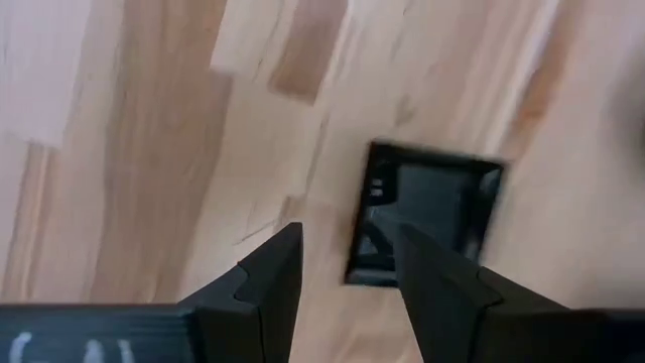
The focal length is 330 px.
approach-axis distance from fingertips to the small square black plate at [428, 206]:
4.1 centimetres
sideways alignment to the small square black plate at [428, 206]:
3.8 centimetres to the right
